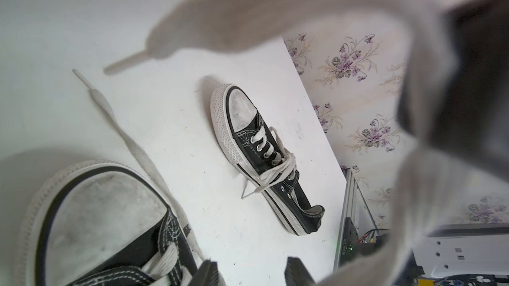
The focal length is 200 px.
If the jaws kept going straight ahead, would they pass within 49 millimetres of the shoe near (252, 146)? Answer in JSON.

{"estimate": true}

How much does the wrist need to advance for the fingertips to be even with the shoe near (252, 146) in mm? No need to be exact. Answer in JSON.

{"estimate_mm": 174}

